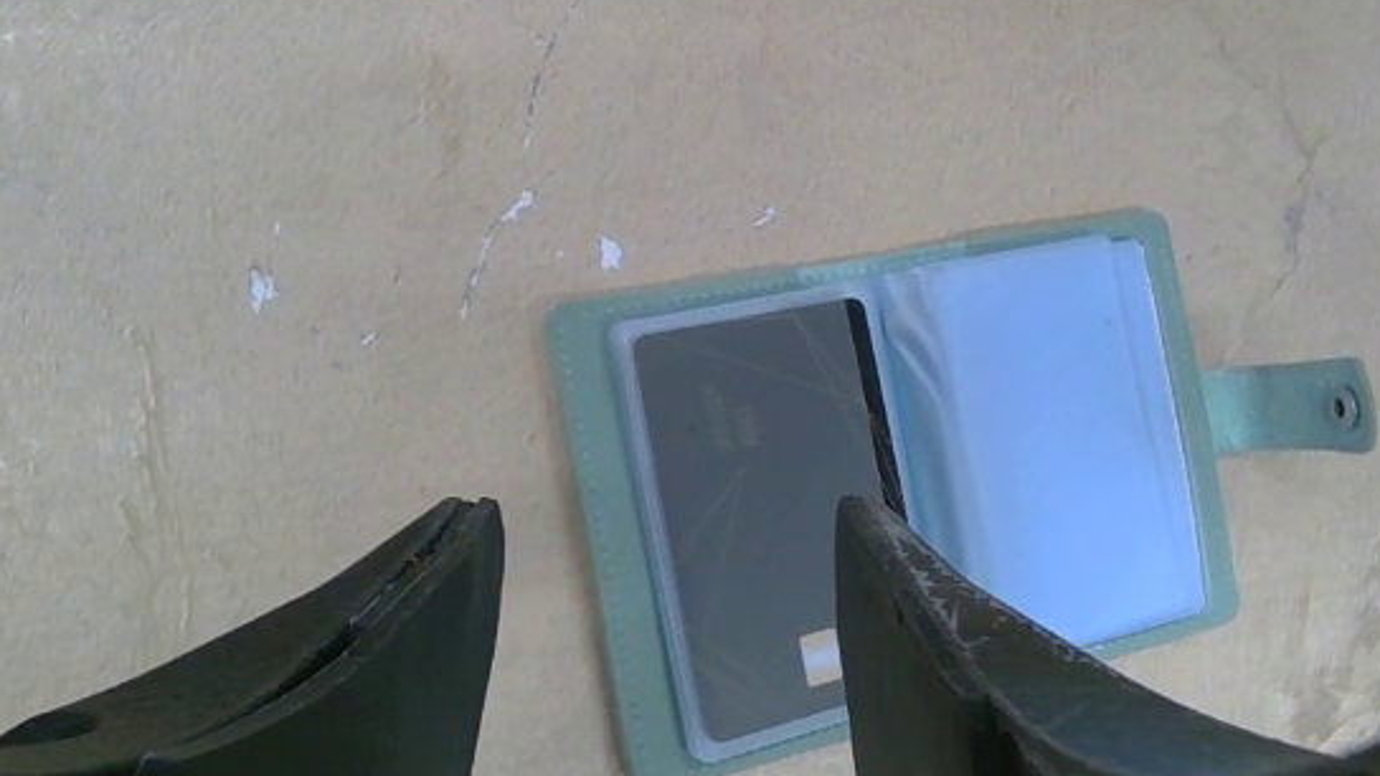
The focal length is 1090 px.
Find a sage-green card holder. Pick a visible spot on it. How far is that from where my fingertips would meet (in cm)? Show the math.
Where the fingertips would meet: pixel (664, 524), depth ≈ 14.8 cm
Sage-green card holder: pixel (955, 379), depth ≈ 24.8 cm
Ahead = object depth − fingertip depth = 24.8 − 14.8 = 10.0 cm
Right of the fingertips ≈ 6.1 cm
Down from the fingertips ≈ -1.6 cm
Straight-line distance = √(ahead² + right² + down²) = √(10.0² + 6.1² + (-1.6)²) = 11.8 cm
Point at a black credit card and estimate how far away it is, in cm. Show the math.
Pixel: (762, 399)
Edges: (742, 318), (812, 713)
Span in the image = √((812 − 742)² + (713 − 318)²) = 401 px
Real span ≈ 8.5 cm
Depth = focal length × real span / span in the image = 1090 × 8.5 / 401 = 23.1 cm
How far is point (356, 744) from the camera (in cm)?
8.6
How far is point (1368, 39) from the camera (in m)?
0.307
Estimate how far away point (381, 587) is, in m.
0.105
